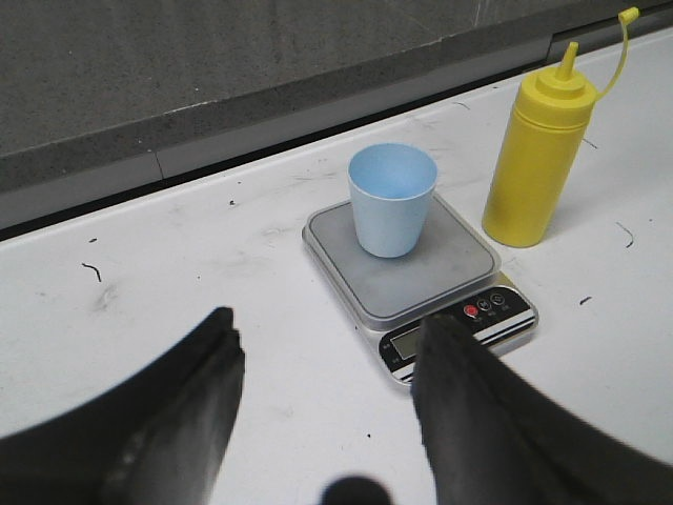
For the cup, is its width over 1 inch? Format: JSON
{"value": true}
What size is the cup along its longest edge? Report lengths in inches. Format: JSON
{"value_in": 3.9}
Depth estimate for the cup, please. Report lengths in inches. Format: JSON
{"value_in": 18.2}
